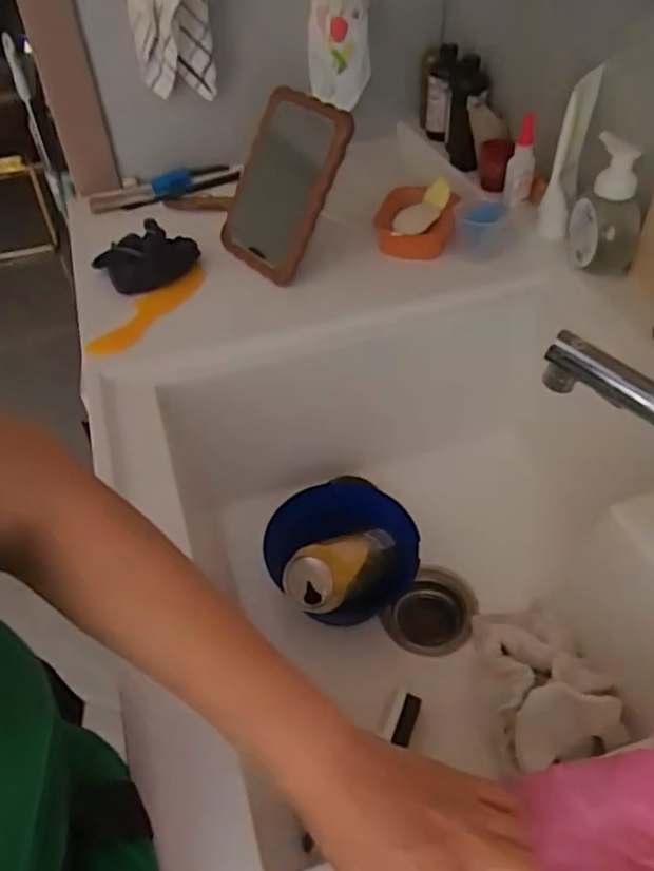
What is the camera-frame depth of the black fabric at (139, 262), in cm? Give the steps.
Opposite edges: (117, 291), (192, 239)
True size across the line of sight ≈ 11.8 cm
Apparent size = √((192 − 117)² + (291 − 239)²) = 91 px
Focal length ≈ 680 px
Depth = focal length × true size ÷ apparent size = 680 × 11.8 ÷ 91 = 88.2 cm
